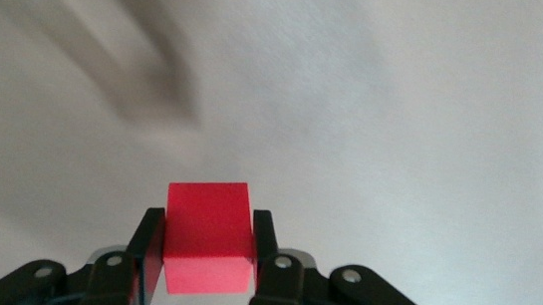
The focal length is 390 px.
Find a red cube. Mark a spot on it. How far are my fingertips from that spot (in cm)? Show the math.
Where the fingertips would meet: at (208, 247), depth ≈ 16.4 cm
Red cube: at (207, 237), depth ≈ 14.7 cm
Ahead = object depth - fingertip depth = 14.7 - 16.4 = -1.7 cm
Right of the fingertips ≈ 0.1 cm
Down from the fingertips ≈ -1.1 cm
Straight-line distance = sqrt(ahead^2 + right^2 + down^2) = sqrt((-1.7)^2 + 0.1^2 + (-1.1)^2) = 2.0 cm
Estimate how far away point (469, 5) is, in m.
0.19
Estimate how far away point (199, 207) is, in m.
0.16
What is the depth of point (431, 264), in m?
0.34
